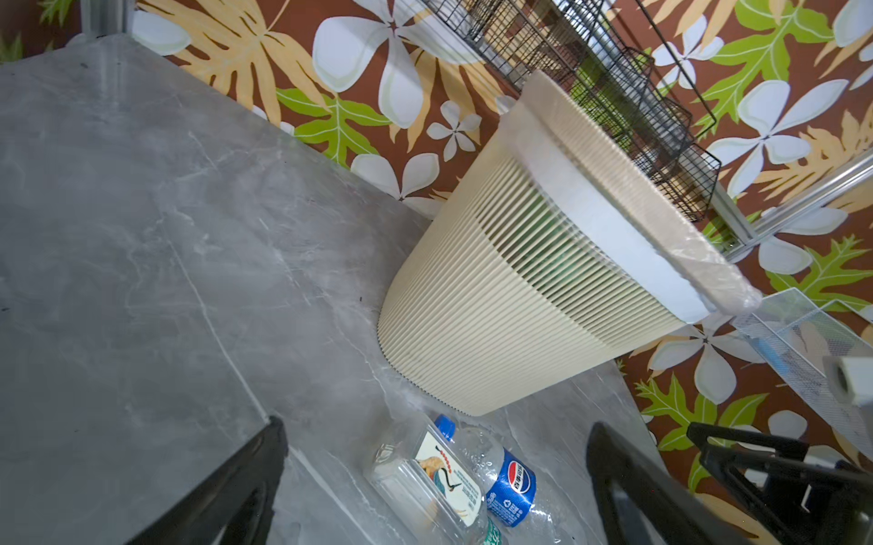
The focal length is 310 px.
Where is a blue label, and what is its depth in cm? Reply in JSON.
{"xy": [510, 494], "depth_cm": 30.0}
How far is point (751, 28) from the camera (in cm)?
47.0
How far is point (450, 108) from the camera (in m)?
0.53
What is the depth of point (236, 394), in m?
0.26
